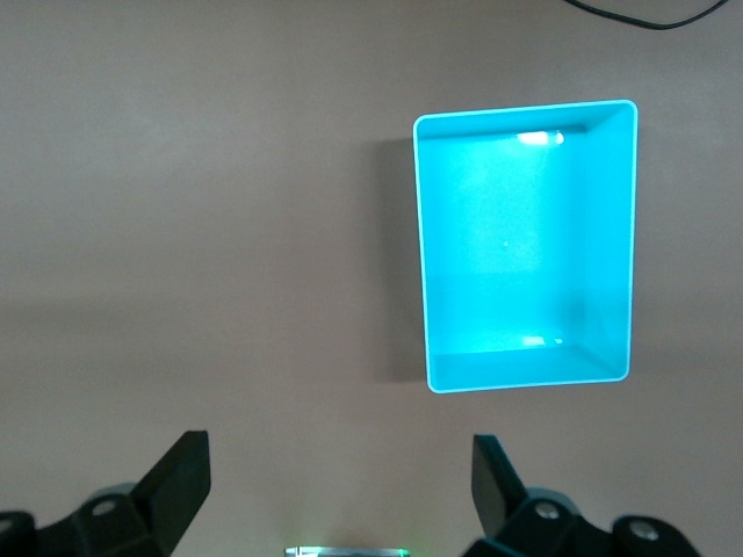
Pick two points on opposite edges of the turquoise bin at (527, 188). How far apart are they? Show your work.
Real span ~ 24.8 cm
Opposite edges: (421, 252), (633, 240)
Span in the image = sqrt((633 - 421)**2 + (252 - 240)**2) = 212 px
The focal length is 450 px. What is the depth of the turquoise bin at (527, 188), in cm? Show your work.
Depth = focal length * real span / span in the image = 450 * 24.8 / 212 = 52.6 cm
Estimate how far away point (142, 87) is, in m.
0.575
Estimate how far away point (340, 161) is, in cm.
58.7
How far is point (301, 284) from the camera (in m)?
0.617
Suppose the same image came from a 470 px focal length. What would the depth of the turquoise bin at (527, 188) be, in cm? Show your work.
Depth = focal length * real span / span in the image = 470 * 24.8 / 212 = 55.0 cm
